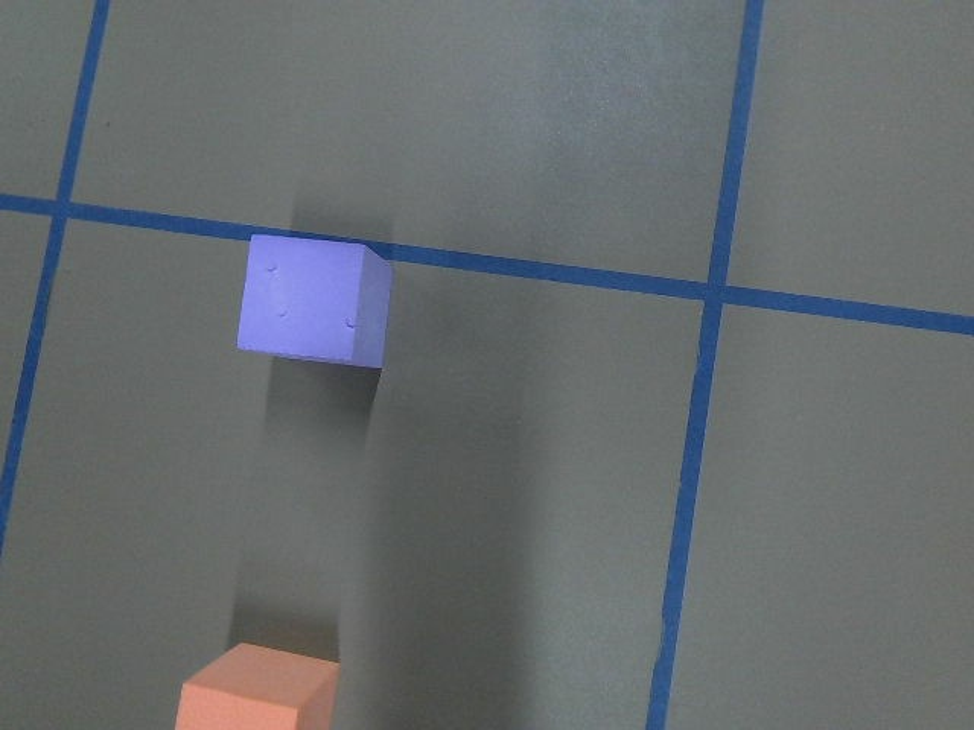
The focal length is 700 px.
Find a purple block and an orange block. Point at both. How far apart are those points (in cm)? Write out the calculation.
Purple block: at (315, 295), depth ≈ 35.6 cm
Orange block: at (259, 688), depth ≈ 35.4 cm
Gap across the image ≈ 20.0 cm
Depth gap = 35.6 - 35.4 = 0.2 cm
Distance = √(gap across the image² + depth gap²) = √(20.0² + 0.2²) = 20.0 cm
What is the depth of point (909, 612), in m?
0.371
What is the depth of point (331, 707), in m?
0.394
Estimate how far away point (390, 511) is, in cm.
40.4
